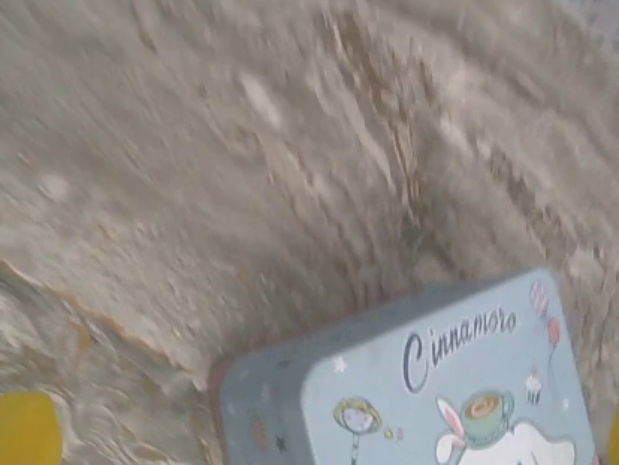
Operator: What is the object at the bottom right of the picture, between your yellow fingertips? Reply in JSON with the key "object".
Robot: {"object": "light blue cartoon tin"}
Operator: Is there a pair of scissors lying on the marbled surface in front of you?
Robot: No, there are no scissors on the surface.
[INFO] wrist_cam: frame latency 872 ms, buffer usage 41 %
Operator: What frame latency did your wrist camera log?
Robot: 872 ms
Operator: How far is point <395, 169> from where the picture was taken?
Robot: 0.358m
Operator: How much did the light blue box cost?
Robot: Can't tell from the photo.
